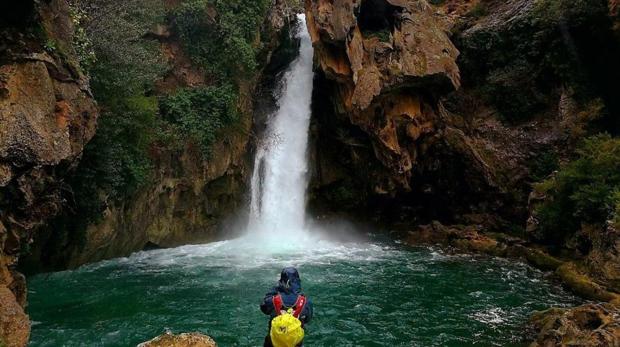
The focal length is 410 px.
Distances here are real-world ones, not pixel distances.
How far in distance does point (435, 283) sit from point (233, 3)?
15.2 meters

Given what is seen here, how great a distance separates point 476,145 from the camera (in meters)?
23.0

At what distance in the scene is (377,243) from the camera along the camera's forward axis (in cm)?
2070

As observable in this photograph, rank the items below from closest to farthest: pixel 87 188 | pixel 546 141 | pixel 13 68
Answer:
pixel 13 68 < pixel 87 188 < pixel 546 141

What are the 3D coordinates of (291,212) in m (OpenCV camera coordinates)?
(-0.97, 2.06, 21.67)

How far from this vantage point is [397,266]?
15773 millimetres

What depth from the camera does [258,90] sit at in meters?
22.4

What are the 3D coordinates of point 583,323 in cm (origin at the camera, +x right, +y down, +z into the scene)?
(600, 328, 888)

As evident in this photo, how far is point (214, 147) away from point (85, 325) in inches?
394

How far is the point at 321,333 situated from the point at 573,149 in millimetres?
17516

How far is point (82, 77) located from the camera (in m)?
10.3

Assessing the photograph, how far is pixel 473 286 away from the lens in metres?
13.5

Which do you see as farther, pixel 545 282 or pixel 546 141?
pixel 546 141

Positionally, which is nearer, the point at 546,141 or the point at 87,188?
the point at 87,188

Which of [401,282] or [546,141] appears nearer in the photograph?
[401,282]

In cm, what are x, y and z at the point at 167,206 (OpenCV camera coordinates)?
(-603, 137, 1712)

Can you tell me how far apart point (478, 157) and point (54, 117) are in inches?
774

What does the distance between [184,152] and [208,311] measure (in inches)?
328

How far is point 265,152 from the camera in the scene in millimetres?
21562

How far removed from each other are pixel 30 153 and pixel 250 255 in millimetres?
10195

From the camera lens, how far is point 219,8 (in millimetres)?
18922

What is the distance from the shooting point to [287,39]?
77.4 ft

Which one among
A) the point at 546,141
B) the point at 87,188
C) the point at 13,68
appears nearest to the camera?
the point at 13,68
